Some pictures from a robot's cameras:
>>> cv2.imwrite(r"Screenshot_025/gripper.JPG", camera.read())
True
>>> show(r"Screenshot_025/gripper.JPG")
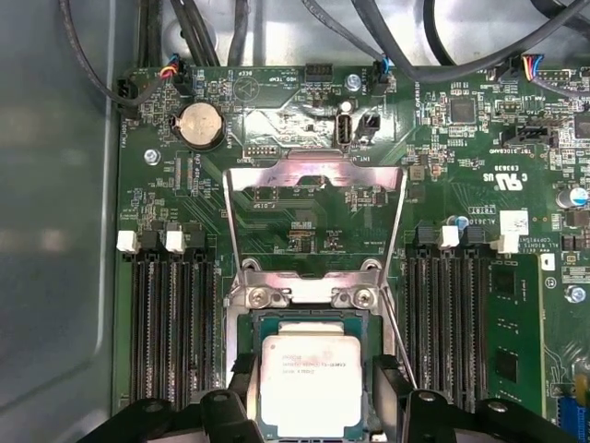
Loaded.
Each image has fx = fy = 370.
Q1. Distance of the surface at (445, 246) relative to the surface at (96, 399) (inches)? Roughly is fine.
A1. 6 inches

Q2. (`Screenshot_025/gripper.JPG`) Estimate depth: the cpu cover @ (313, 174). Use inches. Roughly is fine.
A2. 7 inches

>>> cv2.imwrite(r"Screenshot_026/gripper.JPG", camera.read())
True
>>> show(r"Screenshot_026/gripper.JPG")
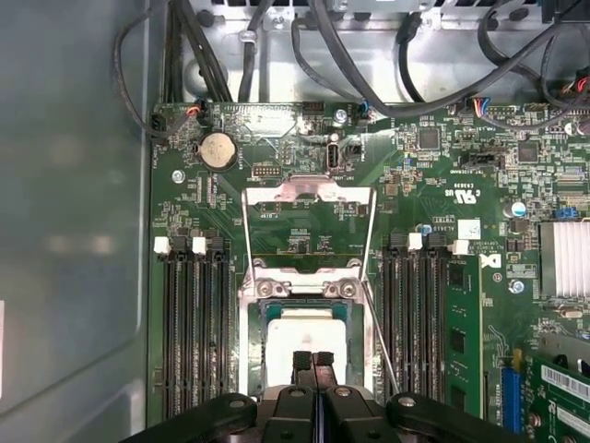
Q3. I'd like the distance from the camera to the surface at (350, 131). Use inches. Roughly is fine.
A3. 8 inches

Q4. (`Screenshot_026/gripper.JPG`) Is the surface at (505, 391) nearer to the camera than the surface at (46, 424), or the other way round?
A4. the surface at (46, 424)

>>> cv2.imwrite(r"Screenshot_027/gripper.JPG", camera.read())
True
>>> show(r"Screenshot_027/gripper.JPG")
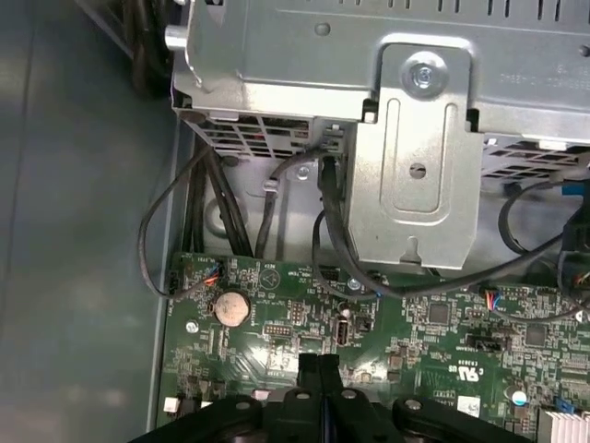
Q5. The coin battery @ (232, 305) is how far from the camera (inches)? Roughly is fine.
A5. 8 inches

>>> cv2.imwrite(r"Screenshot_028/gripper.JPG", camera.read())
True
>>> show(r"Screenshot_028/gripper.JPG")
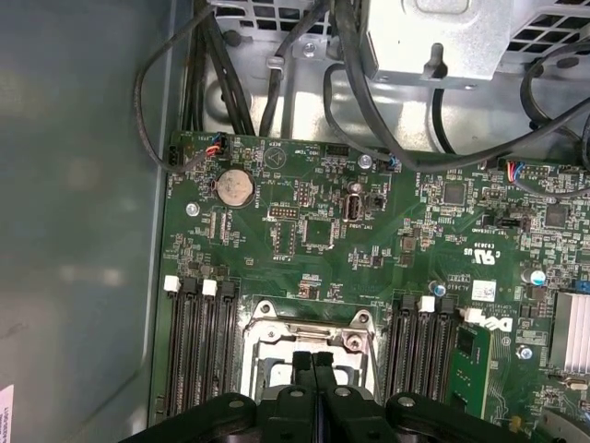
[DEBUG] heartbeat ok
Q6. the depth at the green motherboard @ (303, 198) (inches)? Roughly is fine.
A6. 8 inches

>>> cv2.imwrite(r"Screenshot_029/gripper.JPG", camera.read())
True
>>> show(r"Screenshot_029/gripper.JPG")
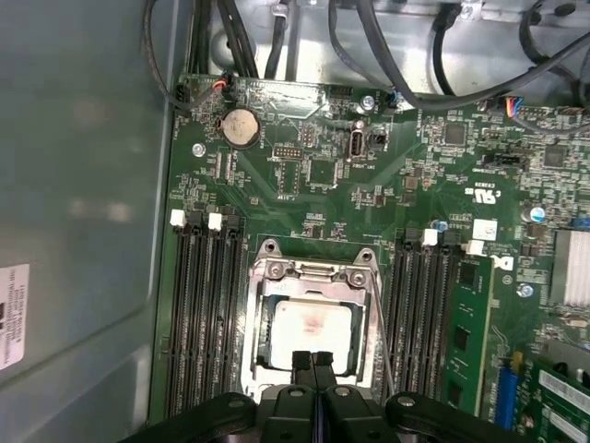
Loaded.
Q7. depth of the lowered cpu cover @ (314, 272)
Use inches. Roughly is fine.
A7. 8 inches

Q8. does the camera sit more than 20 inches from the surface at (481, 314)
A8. no

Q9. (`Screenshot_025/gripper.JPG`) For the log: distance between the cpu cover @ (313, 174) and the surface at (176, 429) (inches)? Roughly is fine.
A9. 4 inches

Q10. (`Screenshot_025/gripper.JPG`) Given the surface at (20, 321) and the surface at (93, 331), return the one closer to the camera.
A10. the surface at (20, 321)

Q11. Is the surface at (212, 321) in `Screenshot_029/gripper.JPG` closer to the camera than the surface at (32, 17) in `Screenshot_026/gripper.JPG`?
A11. no

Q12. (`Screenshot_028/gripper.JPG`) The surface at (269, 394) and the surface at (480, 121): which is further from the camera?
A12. the surface at (480, 121)

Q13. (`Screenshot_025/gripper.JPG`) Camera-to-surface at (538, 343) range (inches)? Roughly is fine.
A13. 5 inches

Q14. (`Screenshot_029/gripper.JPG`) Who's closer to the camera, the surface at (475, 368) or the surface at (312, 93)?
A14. the surface at (475, 368)

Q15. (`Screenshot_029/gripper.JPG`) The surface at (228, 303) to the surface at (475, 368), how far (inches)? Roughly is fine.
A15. 5 inches

